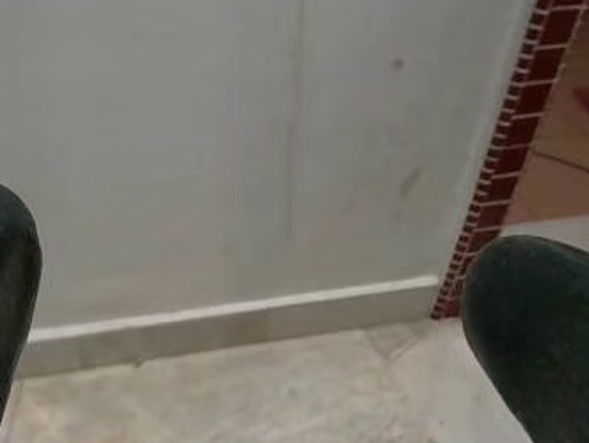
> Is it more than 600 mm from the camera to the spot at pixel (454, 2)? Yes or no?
yes
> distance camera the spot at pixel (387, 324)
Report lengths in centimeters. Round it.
That's 120 cm.
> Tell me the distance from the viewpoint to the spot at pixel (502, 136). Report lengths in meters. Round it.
It's roughly 1.01 m from the lens.
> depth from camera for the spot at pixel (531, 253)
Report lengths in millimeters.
98 mm or so.
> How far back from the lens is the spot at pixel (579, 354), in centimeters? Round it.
The camera is 8 cm from the spot at pixel (579, 354).
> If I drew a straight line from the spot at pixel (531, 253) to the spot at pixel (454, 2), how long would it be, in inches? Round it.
The distance is about 33 in.
